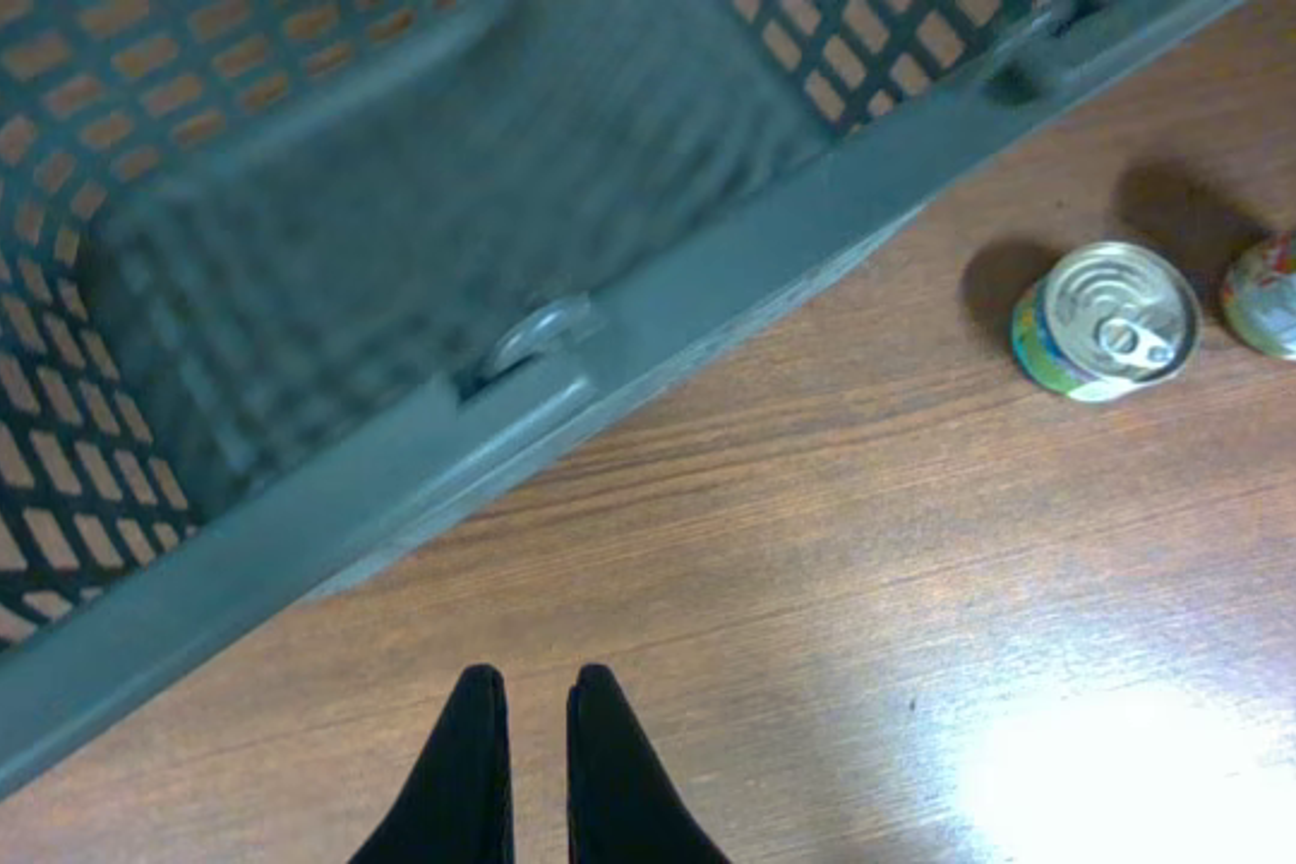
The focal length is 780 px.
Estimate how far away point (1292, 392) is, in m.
0.408
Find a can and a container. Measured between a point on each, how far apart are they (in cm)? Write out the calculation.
Can: pixel (1107, 315), depth ≈ 38.3 cm
Container: pixel (265, 260), depth ≈ 38.8 cm
Gap in the image plane ≈ 42.0 cm
Depth gap = 38.8 - 38.3 = 0.5 cm
Straight-line distance = sqrt(gap in the image plane^2 + depth gap^2) = sqrt(42.0^2 + 0.5^2) = 42.0 cm
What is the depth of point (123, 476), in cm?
30.9
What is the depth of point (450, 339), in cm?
38.0
